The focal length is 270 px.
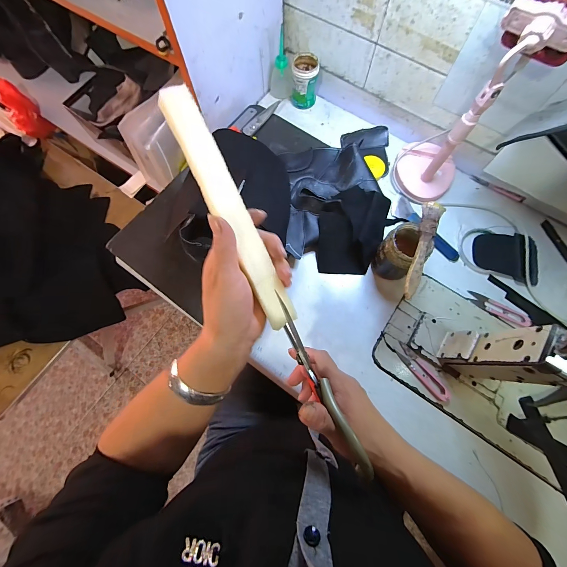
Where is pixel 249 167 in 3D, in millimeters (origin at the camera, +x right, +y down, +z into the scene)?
(-54, -191, 437)

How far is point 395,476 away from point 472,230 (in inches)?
16.66

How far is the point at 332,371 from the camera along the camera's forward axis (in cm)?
27.2

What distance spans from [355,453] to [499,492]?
0.306m

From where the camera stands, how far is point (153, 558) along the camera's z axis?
0.182 meters

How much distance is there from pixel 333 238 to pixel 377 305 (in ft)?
0.440

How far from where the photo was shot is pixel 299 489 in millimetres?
231

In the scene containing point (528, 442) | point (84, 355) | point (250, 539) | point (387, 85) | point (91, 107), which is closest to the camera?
point (250, 539)

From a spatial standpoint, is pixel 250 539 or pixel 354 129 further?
pixel 354 129

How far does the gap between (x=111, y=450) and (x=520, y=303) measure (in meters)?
0.594

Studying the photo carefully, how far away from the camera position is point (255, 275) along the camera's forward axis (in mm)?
242

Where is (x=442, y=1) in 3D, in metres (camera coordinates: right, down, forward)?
(0.223, -0.394, 0.361)

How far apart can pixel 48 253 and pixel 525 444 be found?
3.337ft

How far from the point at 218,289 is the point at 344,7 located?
1.761 ft

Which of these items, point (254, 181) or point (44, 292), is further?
point (44, 292)

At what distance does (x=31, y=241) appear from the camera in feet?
2.214

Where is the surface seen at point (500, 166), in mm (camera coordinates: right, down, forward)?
(395, -213, 477)

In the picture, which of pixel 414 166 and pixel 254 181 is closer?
pixel 254 181

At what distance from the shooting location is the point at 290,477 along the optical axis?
0.241 meters

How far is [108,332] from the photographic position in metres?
1.182

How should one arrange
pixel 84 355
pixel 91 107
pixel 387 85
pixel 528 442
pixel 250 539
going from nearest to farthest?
pixel 250 539
pixel 528 442
pixel 387 85
pixel 91 107
pixel 84 355

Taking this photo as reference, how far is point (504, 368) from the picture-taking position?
302 millimetres

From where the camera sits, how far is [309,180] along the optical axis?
0.476 metres
